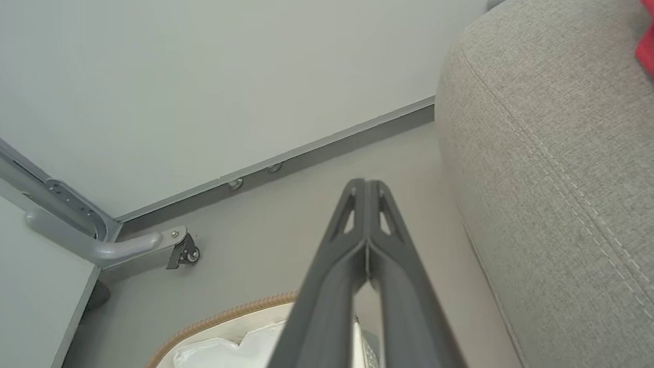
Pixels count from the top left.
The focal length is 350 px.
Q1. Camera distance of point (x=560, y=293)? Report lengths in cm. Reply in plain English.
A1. Looks like 19.2cm.

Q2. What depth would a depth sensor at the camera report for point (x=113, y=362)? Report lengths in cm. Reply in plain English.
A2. It's 69.4cm away.

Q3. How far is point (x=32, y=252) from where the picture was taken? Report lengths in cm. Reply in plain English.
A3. Around 65.7cm.

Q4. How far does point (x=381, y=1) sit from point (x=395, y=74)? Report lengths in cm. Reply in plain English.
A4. 14.4cm

